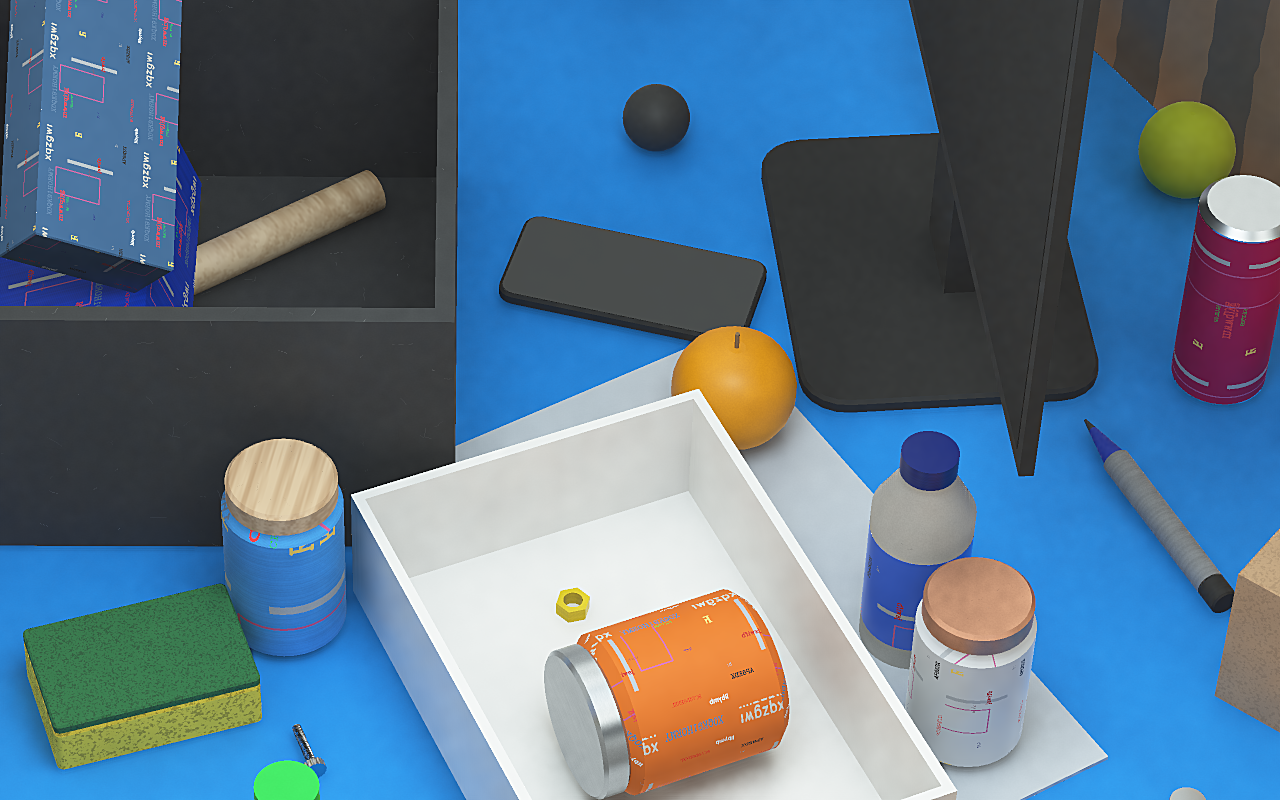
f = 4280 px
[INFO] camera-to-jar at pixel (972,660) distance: 2.14 m
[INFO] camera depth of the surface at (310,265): 2.45 m
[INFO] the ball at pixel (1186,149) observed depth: 2.48 m
